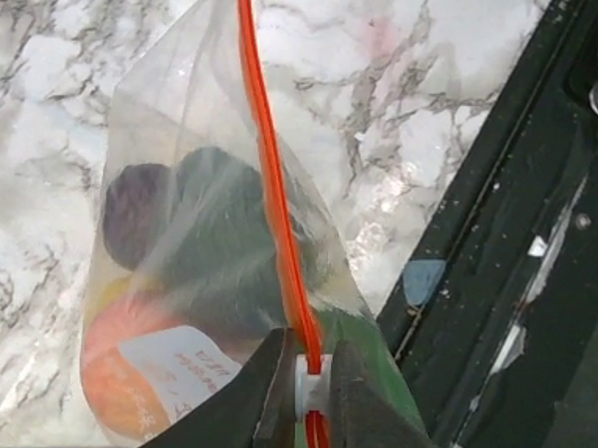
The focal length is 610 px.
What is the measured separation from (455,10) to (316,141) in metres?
0.149

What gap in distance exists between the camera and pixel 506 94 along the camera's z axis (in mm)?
455

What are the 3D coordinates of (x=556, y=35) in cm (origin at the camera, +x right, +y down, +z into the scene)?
(19.9, -14.5, 47.1)

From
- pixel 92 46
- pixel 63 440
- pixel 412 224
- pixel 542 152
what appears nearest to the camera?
pixel 63 440

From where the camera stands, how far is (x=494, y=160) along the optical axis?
447 mm

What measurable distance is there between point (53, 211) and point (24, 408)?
0.116 meters

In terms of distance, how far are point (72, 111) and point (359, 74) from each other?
0.188 m

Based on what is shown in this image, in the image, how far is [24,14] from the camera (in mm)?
387

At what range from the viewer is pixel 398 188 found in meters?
0.425

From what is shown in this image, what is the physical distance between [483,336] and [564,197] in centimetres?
12.5

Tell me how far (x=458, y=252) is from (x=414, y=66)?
13.6cm

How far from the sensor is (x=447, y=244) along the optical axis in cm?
43.1

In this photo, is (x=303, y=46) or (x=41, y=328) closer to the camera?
(x=41, y=328)

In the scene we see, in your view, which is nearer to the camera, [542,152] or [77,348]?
[77,348]

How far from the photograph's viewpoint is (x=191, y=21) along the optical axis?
404 mm

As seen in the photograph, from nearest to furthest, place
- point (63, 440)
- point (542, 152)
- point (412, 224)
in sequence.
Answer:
point (63, 440)
point (412, 224)
point (542, 152)

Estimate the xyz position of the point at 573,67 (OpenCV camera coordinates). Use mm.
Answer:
(211, -120, 467)

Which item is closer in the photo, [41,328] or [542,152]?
[41,328]

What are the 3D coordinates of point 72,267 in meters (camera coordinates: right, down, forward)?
(-0.135, 0.027, 0.371)

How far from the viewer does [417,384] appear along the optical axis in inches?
16.10

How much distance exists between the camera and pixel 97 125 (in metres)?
0.387

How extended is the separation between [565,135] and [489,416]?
21.9 centimetres

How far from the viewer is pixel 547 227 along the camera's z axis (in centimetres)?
44.6
